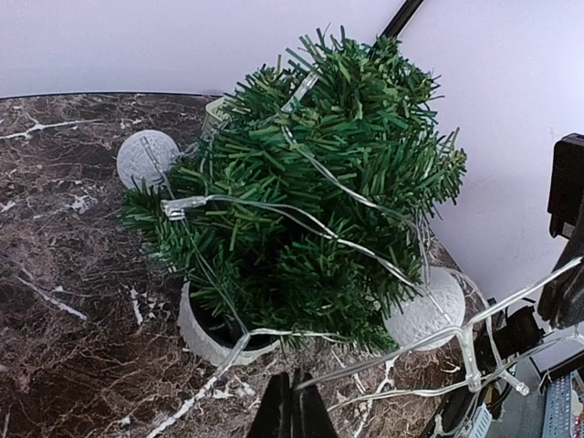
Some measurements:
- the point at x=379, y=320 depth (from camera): 16.1 cm
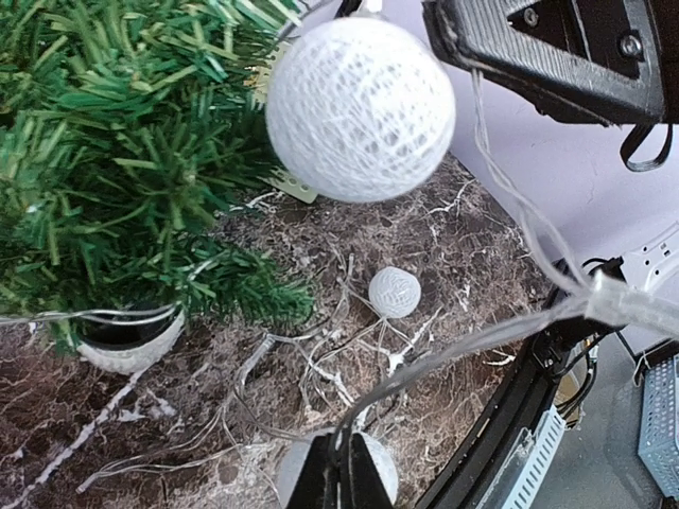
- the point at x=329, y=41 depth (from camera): 7.0 cm
